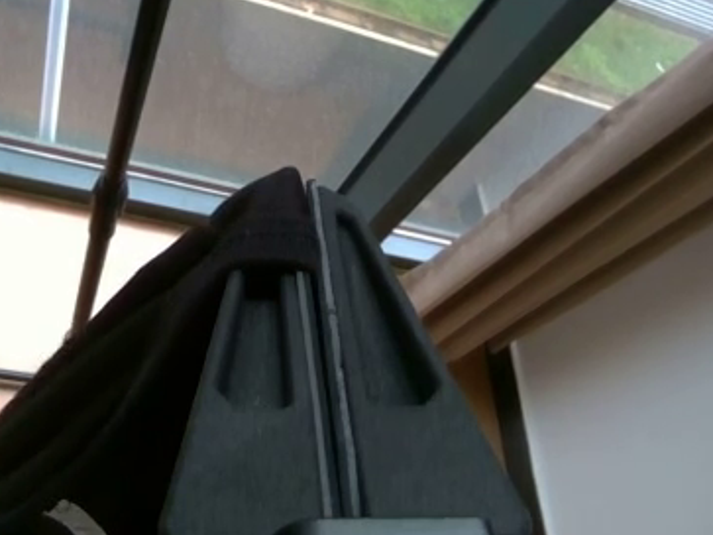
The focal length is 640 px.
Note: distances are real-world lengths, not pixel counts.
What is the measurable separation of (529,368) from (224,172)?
0.784m

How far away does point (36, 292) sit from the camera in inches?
46.57

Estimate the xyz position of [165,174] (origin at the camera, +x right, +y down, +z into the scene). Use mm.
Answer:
(-430, -213, 1399)

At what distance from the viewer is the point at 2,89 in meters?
1.152

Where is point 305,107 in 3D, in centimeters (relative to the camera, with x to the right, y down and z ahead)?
(-10.4, -32.6, 128.6)

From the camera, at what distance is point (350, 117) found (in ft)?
4.312

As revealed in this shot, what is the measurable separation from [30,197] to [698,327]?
4.099 feet

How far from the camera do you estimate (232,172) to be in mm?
1456

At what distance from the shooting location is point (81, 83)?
3.878 ft

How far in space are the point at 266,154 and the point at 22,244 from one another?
55.4 centimetres

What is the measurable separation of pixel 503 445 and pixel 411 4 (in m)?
0.931

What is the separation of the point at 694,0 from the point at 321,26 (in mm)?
552

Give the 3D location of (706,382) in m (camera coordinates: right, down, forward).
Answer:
(0.547, 0.180, 1.124)

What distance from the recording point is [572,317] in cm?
133.6

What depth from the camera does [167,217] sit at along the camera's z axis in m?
1.392

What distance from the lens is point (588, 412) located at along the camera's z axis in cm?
129.1

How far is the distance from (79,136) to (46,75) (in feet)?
0.621

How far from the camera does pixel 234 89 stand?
124.3cm
